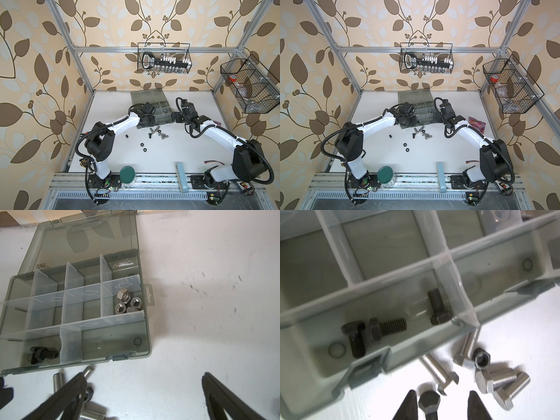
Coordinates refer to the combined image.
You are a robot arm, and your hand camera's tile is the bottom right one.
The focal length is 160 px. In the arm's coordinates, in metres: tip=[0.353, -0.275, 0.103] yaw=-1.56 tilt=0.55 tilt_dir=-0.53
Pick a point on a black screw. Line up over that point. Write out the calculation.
Black screw: pixel (429, 407)
Going straight down, the gripper lands at: (421, 359)
Offset right in the picture ~ 0.007 m
Offset up in the picture ~ -0.045 m
Picture right, in the arm's axes = (cos(yaw), sin(yaw)) = (cos(-1.56), sin(-1.56)) = (0.011, -1.000)
Picture up, in the arm's axes = (-sin(yaw), cos(yaw)) = (1.000, 0.011)
Move = offset right * picture right + offset up * picture up = 0.007 * (0.011, -1.000) + (-0.045) * (1.000, 0.011) = (-0.045, -0.007) m
Goal = tip + move = (0.353, -0.275) + (-0.045, -0.007) = (0.308, -0.282) m
Distance to move = sqrt((-0.045)**2 + (-0.007)**2) = 0.046 m
Already lined up (within 0.02 m)? 0.046 >= 0.02, so no
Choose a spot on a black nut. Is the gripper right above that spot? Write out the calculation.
Black nut: pixel (482, 360)
Going straight down, the gripper lands at: (421, 359)
Offset right in the picture ~ 0.076 m
Offset up in the picture ~ -0.009 m
Picture right, in the arm's axes = (cos(yaw), sin(yaw)) = (cos(-1.56), sin(-1.56)) = (0.011, -1.000)
Picture up, in the arm's axes = (-sin(yaw), cos(yaw)) = (1.000, 0.011)
Move = offset right * picture right + offset up * picture up = 0.076 * (0.011, -1.000) + (-0.009) * (1.000, 0.011) = (-0.008, -0.076) m
Goal = tip + move = (0.353, -0.275) + (-0.008, -0.076) = (0.345, -0.351) m
Distance to move = sqrt((-0.008)**2 + (-0.076)**2) = 0.076 m
Lined up (within 0.02 m)? 0.076 >= 0.02, so no
